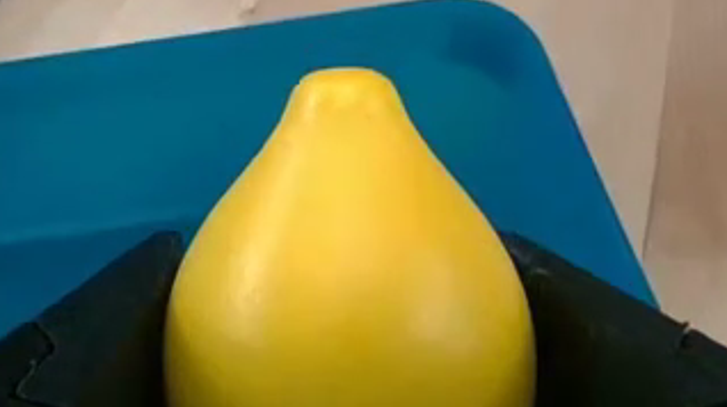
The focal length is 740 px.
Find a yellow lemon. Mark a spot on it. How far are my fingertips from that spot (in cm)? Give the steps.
Where the fingertips would meet: pixel (338, 267), depth ≈ 11.0 cm
Yellow lemon: pixel (350, 325), depth ≈ 6.8 cm
Ahead = object depth − fingertip depth = 6.8 − 11.0 = -4.2 cm
Right of the fingertips ≈ -0.3 cm
Down from the fingertips ≈ -0.2 cm
Distance = √(ahead² + right² + down²) = √((-4.2)² + (-0.3)² + (-0.2)²) = 4.2 cm
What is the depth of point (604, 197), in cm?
14.0
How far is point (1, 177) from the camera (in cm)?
19.6
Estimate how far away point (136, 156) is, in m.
0.199
